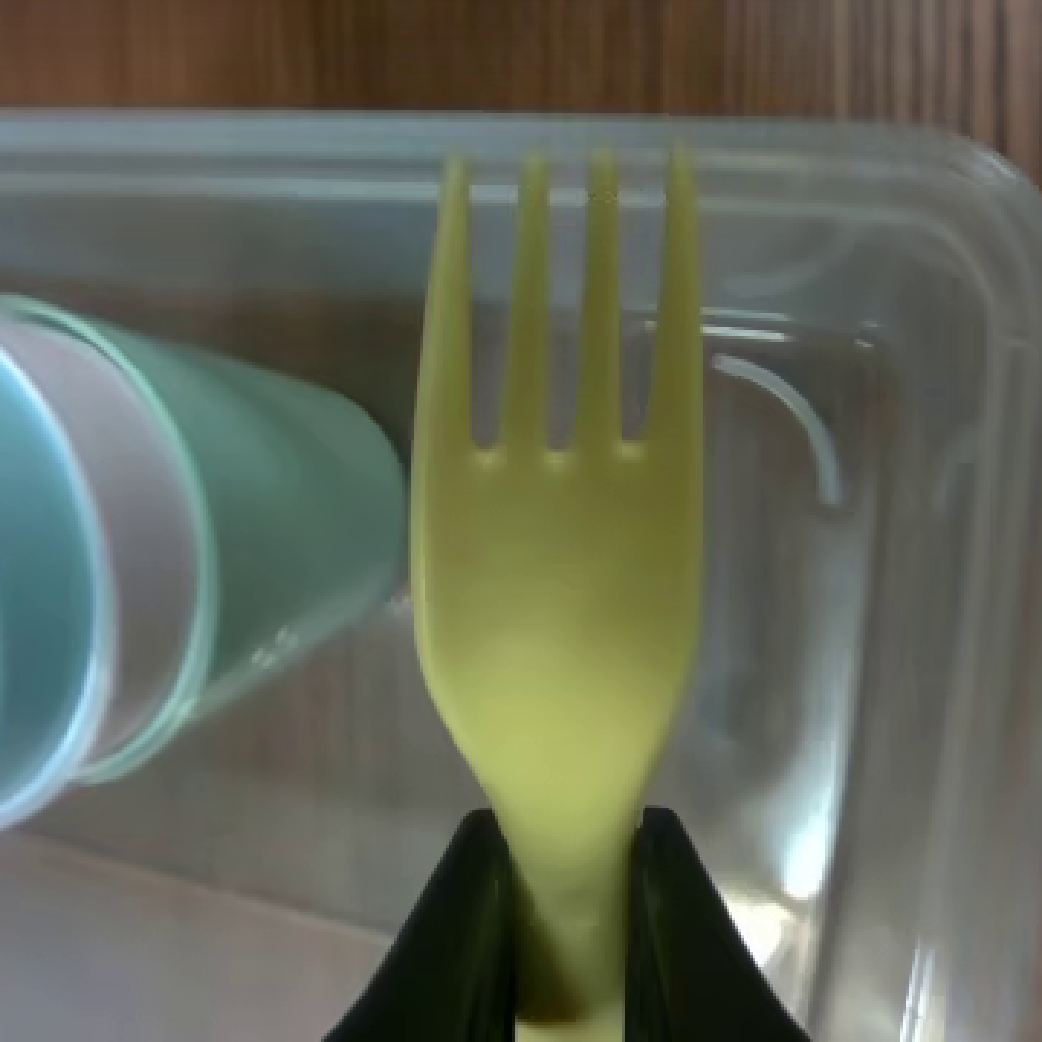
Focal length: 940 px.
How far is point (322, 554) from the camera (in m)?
0.179
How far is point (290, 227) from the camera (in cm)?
22.1
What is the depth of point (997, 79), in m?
0.176
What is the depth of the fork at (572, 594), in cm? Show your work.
Real span ≈ 2.6 cm
Endpoints: (412, 594), (699, 594)
Span in the image = 699 - 412 = 287 px
Depth = focal length · real span / span in the image = 940 · 2.6 / 287 = 8.5 cm
